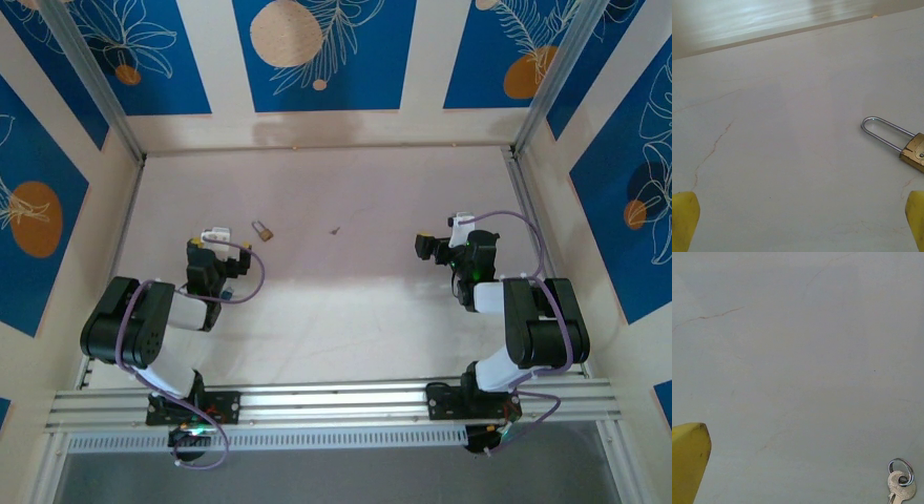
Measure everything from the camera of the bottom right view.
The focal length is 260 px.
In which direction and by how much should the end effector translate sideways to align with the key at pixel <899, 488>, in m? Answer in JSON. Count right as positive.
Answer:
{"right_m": 0.034}
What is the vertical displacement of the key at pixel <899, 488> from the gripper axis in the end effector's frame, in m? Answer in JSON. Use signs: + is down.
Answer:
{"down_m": 0.065}
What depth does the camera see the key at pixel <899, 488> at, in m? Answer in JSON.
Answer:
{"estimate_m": 0.145}
